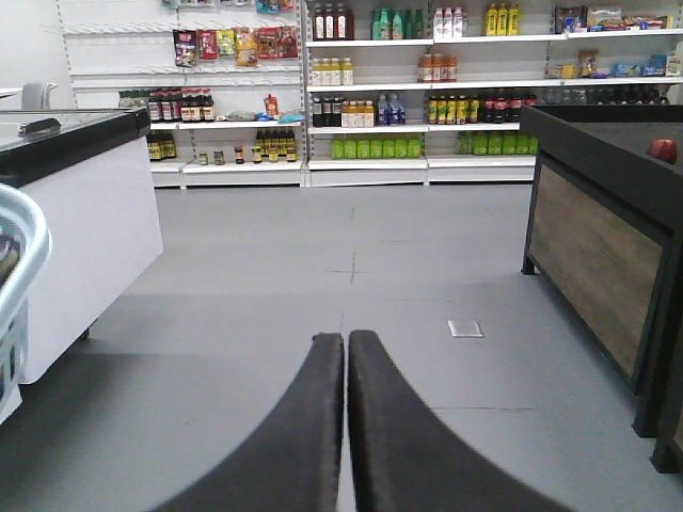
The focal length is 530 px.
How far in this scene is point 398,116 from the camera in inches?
157.07

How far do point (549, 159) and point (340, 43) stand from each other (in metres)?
2.134

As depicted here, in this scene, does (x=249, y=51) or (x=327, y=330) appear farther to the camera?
(x=249, y=51)

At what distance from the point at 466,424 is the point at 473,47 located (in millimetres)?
3242

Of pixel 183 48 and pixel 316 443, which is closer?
pixel 316 443

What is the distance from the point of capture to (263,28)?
13.187 ft

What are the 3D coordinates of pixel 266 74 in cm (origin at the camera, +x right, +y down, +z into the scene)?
(-56.4, -129.9, 415.7)

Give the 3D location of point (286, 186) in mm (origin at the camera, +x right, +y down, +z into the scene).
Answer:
(-402, -415, 4099)

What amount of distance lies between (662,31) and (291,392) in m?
4.428

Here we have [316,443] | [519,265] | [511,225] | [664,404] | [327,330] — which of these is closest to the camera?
[316,443]

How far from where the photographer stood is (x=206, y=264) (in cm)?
269.5

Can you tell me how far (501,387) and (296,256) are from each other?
1.356 meters

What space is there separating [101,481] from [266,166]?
2954 millimetres

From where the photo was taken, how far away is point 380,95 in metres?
4.105

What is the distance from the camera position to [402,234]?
119.41 inches

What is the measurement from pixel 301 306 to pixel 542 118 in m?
1.201

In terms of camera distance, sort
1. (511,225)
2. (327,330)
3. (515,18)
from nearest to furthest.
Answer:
1. (327,330)
2. (511,225)
3. (515,18)

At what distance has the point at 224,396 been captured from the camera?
167.6 centimetres

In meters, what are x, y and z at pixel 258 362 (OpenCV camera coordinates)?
(-0.277, 0.429, 1.848)

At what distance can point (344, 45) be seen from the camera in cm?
376.7

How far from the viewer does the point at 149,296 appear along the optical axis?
2.371 m

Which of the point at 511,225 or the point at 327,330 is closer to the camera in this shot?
the point at 327,330

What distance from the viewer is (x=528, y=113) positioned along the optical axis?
2.146 m
